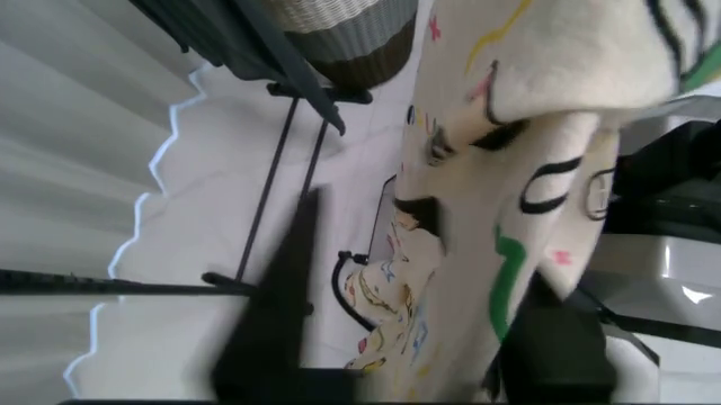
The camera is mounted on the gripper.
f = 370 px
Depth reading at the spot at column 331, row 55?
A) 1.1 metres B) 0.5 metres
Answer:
A)
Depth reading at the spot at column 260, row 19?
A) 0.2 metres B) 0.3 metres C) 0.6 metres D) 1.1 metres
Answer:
C)
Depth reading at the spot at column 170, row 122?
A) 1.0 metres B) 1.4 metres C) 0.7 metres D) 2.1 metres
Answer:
B)
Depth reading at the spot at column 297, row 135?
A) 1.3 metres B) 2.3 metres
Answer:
A)
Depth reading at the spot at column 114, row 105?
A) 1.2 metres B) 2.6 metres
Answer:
A)
